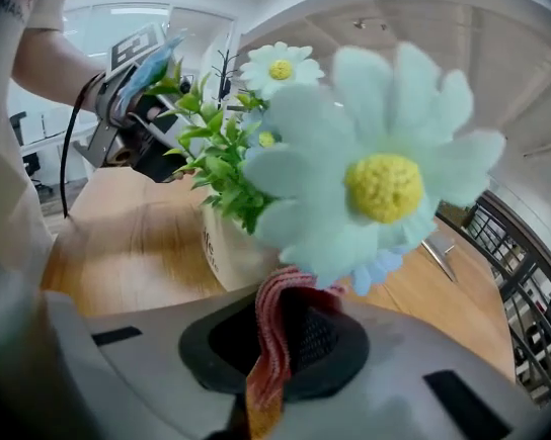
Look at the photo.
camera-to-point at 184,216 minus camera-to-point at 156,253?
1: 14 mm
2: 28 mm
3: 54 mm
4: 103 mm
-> 3
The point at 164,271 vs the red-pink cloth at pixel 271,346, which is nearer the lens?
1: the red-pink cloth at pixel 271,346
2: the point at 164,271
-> 1
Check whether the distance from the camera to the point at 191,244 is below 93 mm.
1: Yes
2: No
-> 2
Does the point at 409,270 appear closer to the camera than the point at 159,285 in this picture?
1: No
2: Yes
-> 1
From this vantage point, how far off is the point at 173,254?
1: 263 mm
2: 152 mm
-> 2
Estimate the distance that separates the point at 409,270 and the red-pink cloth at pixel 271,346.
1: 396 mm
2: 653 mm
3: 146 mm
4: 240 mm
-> 4
